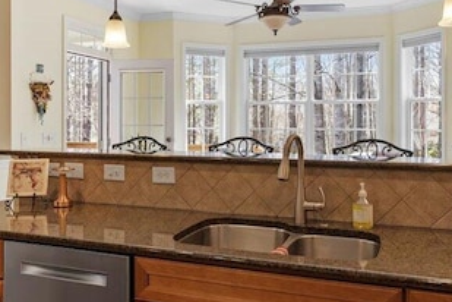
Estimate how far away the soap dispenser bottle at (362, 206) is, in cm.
187.0
